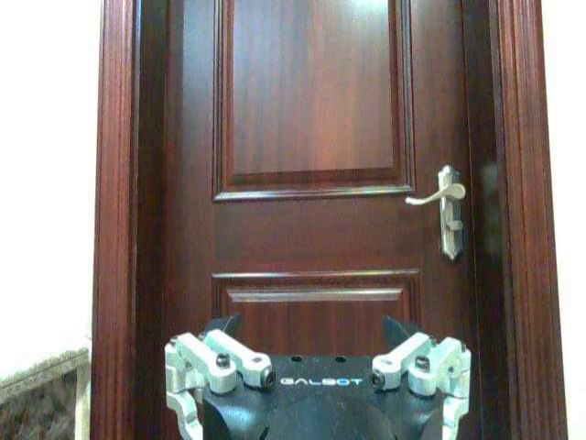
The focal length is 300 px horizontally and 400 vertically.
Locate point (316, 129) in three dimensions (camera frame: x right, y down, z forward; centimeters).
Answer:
(4.1, -14.9, 63.5)

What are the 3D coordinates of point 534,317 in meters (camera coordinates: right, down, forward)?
(0.387, 0.116, 0.481)

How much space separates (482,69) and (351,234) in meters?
0.342

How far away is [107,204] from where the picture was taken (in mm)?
546

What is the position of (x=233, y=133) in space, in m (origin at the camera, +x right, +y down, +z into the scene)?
(-0.138, -0.146, 0.648)

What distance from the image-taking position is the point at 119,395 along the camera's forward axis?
0.523 metres

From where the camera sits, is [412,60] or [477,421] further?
[412,60]

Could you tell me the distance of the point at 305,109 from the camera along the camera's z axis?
2.104 ft

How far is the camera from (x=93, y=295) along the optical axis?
53.5 cm

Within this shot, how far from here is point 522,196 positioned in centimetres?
49.8

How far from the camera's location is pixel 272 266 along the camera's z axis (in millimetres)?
625

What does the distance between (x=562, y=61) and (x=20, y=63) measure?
3.392 ft

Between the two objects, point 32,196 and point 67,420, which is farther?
point 32,196

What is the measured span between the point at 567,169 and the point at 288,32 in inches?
22.22

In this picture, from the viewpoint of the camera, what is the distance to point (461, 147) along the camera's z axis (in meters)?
0.609

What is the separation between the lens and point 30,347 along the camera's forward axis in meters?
0.458

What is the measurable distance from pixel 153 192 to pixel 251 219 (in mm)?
203

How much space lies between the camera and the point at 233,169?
2.107 ft

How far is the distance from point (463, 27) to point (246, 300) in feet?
2.064

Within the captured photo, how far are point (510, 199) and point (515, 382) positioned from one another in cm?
22.8

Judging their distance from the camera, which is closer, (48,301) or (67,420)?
(67,420)
